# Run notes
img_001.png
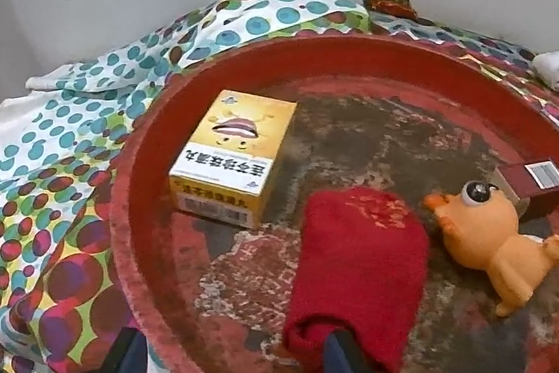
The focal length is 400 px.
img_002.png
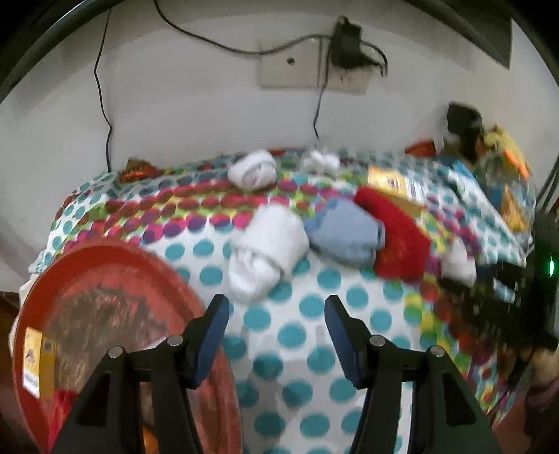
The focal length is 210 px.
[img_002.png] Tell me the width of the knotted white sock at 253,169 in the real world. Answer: around 0.060 m
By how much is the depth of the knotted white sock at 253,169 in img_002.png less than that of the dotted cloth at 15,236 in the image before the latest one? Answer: 0.101 m
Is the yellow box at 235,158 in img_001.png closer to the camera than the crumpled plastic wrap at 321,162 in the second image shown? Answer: yep
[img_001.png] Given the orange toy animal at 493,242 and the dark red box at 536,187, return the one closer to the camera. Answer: the orange toy animal
